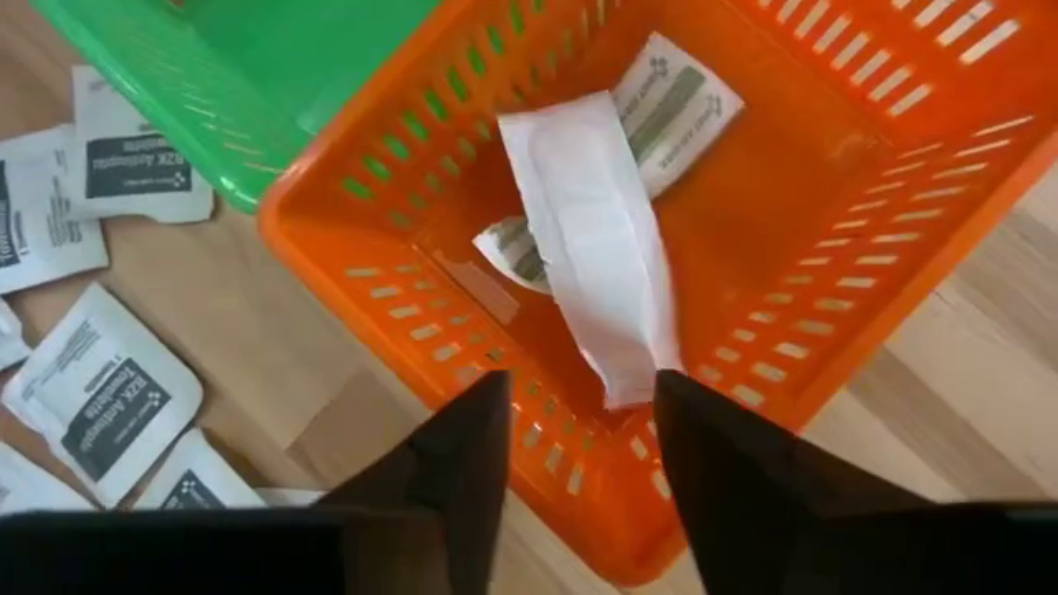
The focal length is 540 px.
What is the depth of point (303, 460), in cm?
16.9
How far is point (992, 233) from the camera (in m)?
0.156
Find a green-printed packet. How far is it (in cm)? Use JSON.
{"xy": [671, 108], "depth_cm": 16.0}
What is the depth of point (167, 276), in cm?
17.7
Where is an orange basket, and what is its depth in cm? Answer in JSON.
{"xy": [860, 215], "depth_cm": 14.8}
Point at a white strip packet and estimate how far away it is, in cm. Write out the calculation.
Position in the image: (589, 240)
Opposite edges: (547, 269), (657, 230)
Size in the image = √((657 − 547)² + (269 − 230)²) = 117 px
Actual size ≈ 3.3 cm
Depth = focal length × actual size ÷ size in the image = 540 × 3.3 ÷ 117 = 15.2 cm
